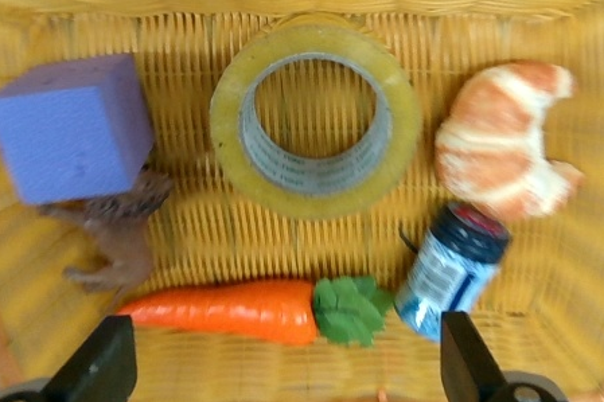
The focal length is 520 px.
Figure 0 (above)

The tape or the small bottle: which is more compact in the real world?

small bottle

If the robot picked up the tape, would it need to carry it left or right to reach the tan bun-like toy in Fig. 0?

right

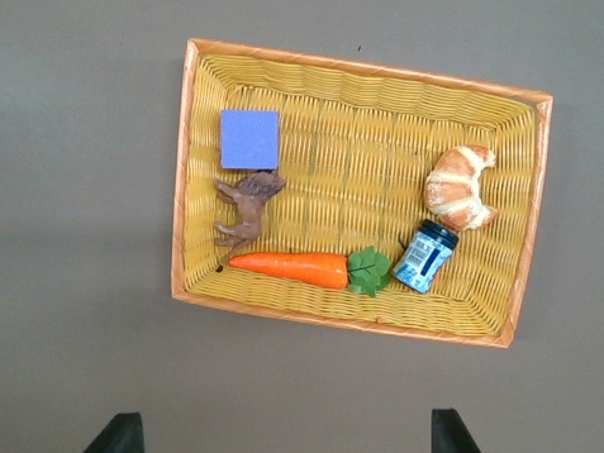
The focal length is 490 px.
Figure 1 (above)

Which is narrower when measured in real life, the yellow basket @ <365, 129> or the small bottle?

small bottle

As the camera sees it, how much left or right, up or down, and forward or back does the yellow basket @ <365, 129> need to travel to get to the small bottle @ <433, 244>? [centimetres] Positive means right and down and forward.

(+7.6, +13.6, -2.3)

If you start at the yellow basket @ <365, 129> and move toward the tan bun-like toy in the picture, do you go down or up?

down

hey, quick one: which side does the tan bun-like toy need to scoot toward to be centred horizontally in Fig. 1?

left

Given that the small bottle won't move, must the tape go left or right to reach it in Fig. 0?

right

